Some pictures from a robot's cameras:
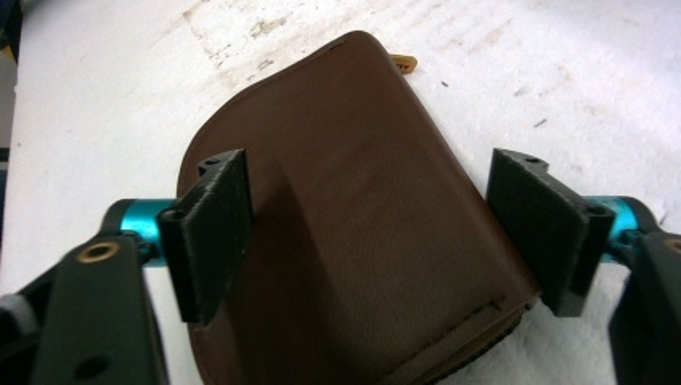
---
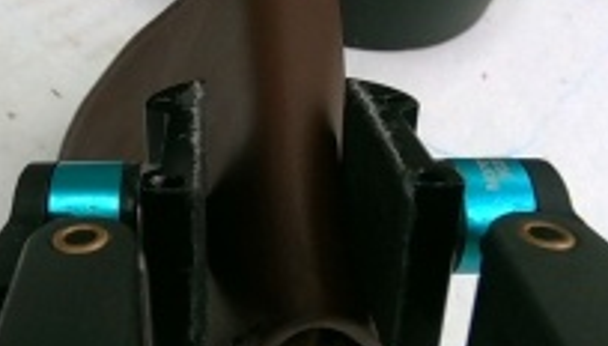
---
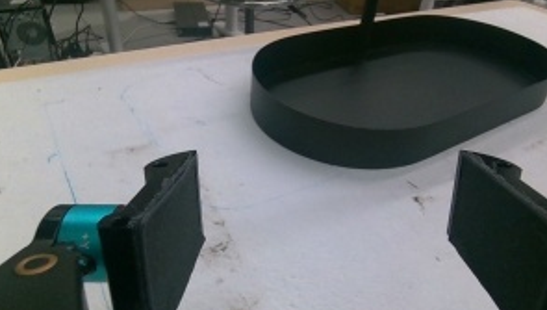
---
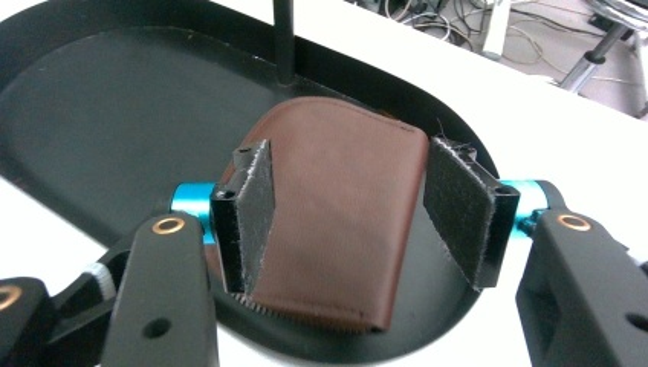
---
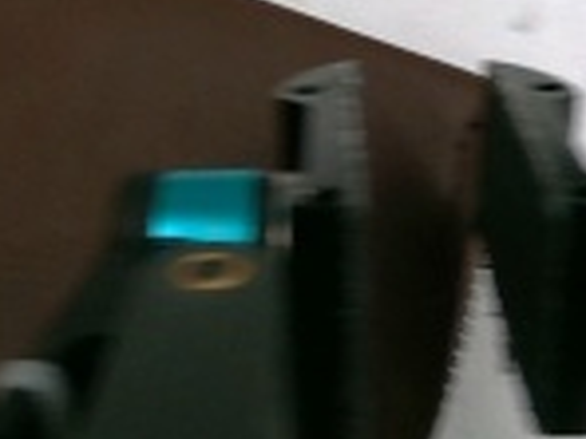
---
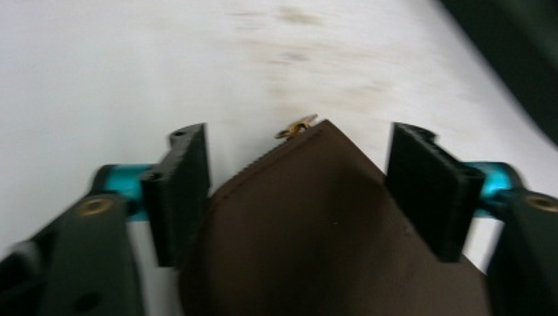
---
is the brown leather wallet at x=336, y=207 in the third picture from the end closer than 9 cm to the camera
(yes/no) No.
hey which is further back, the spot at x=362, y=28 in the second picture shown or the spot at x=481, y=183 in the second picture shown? I'd go with the spot at x=362, y=28 in the second picture shown.
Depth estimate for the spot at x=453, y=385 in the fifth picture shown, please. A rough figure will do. About 11 cm from the camera.
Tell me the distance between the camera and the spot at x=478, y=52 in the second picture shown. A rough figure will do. Looks like 26 cm.
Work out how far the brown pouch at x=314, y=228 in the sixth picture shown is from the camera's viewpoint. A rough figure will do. It's roughly 11 cm from the lens.
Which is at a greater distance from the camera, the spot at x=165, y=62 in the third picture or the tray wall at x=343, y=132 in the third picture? I'd go with the spot at x=165, y=62 in the third picture.
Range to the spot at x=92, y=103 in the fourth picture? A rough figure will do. It's roughly 20 cm from the lens.
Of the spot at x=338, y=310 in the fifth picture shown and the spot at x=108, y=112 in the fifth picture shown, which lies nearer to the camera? The spot at x=338, y=310 in the fifth picture shown is closer.
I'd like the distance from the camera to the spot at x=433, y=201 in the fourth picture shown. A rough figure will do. Maybe 11 cm.
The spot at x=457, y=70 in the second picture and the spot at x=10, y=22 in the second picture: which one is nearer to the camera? The spot at x=10, y=22 in the second picture is closer to the camera.
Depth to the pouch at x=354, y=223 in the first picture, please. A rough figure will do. That's 10 cm.
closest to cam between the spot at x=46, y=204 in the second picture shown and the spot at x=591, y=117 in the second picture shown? Going with the spot at x=46, y=204 in the second picture shown.
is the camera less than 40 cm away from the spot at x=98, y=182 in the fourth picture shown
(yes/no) Yes.
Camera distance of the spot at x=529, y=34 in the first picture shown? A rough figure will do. Around 13 cm.
